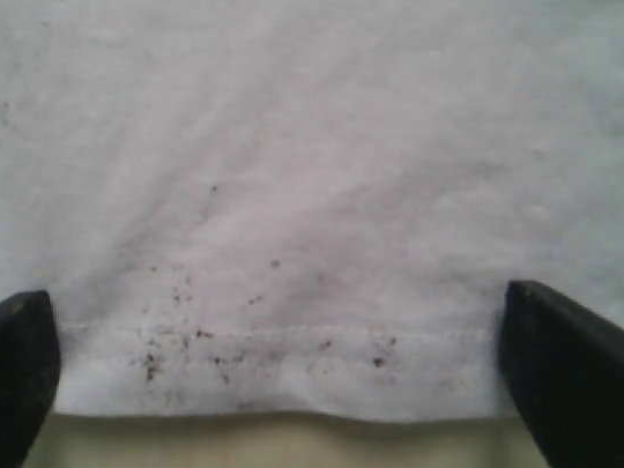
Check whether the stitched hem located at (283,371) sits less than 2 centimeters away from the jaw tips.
Yes
